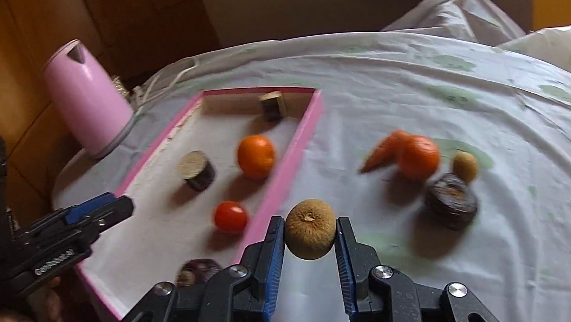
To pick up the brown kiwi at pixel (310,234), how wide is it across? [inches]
0.9in

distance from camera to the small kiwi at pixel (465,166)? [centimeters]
17.5cm

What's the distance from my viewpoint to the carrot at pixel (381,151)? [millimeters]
218mm

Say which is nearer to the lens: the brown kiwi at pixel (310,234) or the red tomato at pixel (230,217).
the brown kiwi

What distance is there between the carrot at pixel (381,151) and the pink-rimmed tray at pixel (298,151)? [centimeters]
7.7cm

